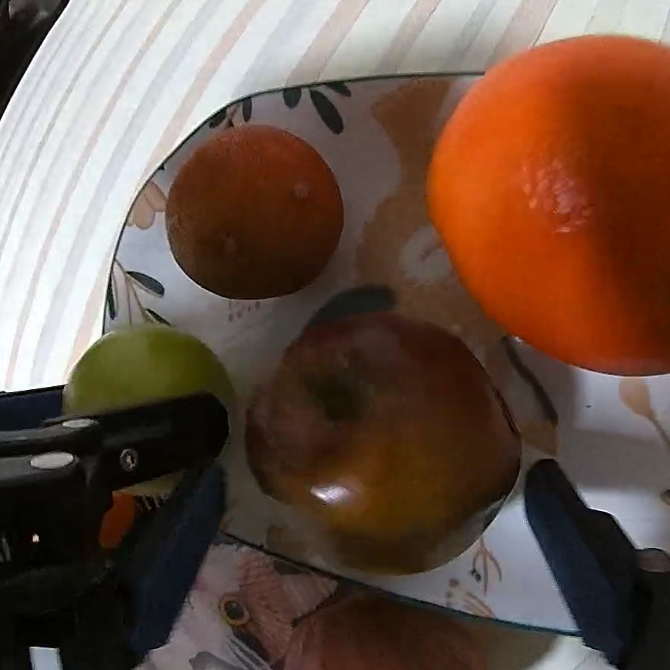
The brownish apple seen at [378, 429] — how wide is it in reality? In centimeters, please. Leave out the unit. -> 6.2
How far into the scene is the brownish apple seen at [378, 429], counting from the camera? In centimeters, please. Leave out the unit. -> 9.1
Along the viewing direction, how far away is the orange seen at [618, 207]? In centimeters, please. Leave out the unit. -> 6.4
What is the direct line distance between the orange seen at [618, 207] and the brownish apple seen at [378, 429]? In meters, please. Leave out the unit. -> 0.060
